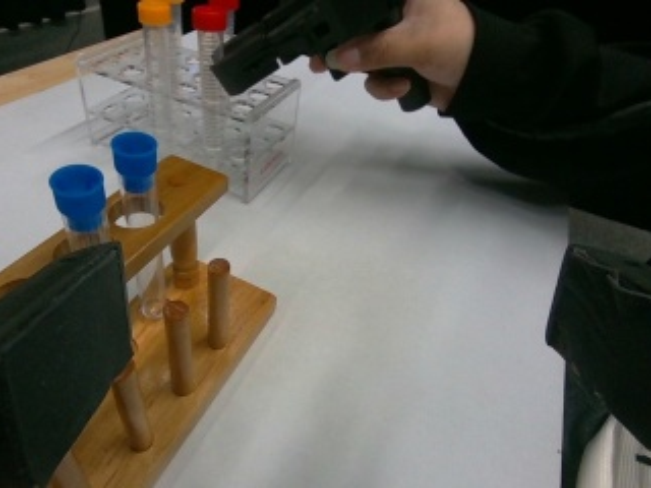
Prompt: How far does the point at (x=17, y=190) lie from the point of view of this shot? Give it in centimetres. Return JSON.
Response: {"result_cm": 30.9}

Prompt: Tell me the distance between the point at (x=41, y=33) and the point at (x=206, y=253). Give it in centimetres. Return JSON.
Response: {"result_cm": 248.1}

Prompt: Depth ordering question: the point at (x=452, y=247) in front of the point at (x=407, y=306) relative to the camera? Return JSON.
Response: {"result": false}

Prompt: Check if the point at (x=397, y=108) is closer to camera than the point at (x=206, y=253). Return JSON.
Response: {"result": false}

Prompt: How far away does the point at (x=41, y=33) sit from the point where this was shot? Give it in centimetres. Return JSON.
Response: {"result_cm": 209.7}

Prompt: Calculate the distance from the point at (x=641, y=74) to the point at (x=407, y=306). Give it in centimetres. Return JSON.
Response: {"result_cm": 22.5}

